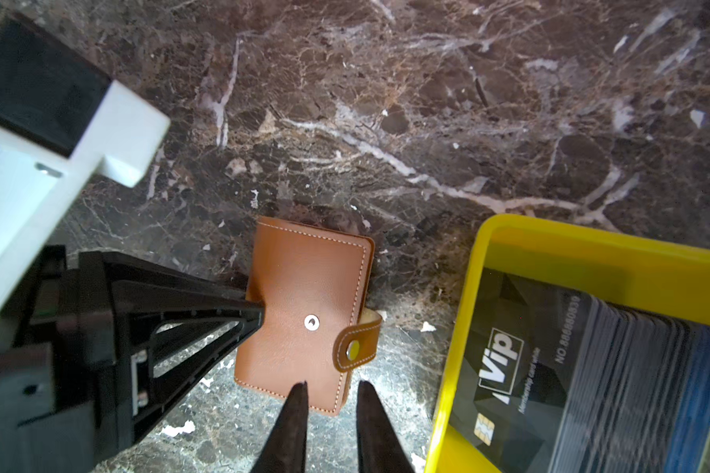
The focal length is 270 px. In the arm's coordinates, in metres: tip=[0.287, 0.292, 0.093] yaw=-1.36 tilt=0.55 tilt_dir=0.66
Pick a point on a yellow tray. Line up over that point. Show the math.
Yellow tray: pixel (641, 273)
Going straight down, the gripper lands at: (343, 363)
Gap right in the picture ≈ 0.144 m
Gap up in the picture ≈ 0.038 m
Picture right, in the arm's axes = (cos(yaw), sin(yaw)) = (cos(-1.36), sin(-1.36)) = (0.209, -0.978)
Picture up, in the arm's axes = (-sin(yaw), cos(yaw)) = (0.978, 0.209)
Move = gap right · picture right + gap up · picture up = 0.144 · (0.209, -0.978) + 0.038 · (0.978, 0.209) = (0.067, -0.133) m
New position = tip + move = (0.287, 0.292) + (0.067, -0.133) = (0.354, 0.159) m
Distance to move = √(0.067² + (-0.133)²) = 0.149 m
Lined up before moving (within 0.02 m)? 0.149 ≥ 0.02, so no
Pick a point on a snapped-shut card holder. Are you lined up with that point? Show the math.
Snapped-shut card holder: pixel (315, 339)
Going straight down, the gripper lands at: (343, 363)
Gap right in the picture ≈ -0.024 m
Gap up in the picture ≈ -0.001 m
Picture right, in the arm's axes = (cos(yaw), sin(yaw)) = (cos(-1.36), sin(-1.36)) = (0.209, -0.978)
Picture up, in the arm's axes = (-sin(yaw), cos(yaw)) = (0.978, 0.209)
Move = gap right · picture right + gap up · picture up = -0.024 · (0.209, -0.978) + (-0.001) · (0.978, 0.209) = (-0.006, 0.023) m
New position = tip + move = (0.287, 0.292) + (-0.006, 0.023) = (0.281, 0.315) m
Distance to move = √((-0.006)² + 0.023²) = 0.024 m
Lined up (within 0.02 m)? 0.024 ≥ 0.02, so no
